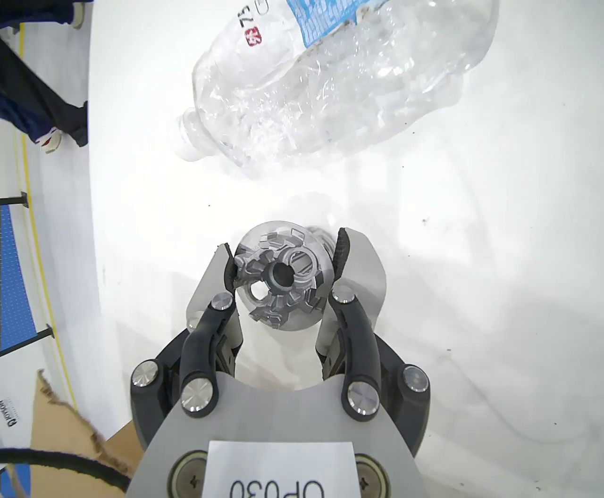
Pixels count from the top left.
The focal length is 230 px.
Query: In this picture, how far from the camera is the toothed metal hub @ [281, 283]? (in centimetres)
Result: 11.4 cm
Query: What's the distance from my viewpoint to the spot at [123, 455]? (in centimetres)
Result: 17.1 cm
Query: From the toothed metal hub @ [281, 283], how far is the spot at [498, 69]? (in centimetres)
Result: 15.8 cm
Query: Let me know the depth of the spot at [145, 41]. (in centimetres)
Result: 19.3 cm
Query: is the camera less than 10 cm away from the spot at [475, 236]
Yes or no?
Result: no
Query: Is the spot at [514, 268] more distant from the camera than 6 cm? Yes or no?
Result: yes
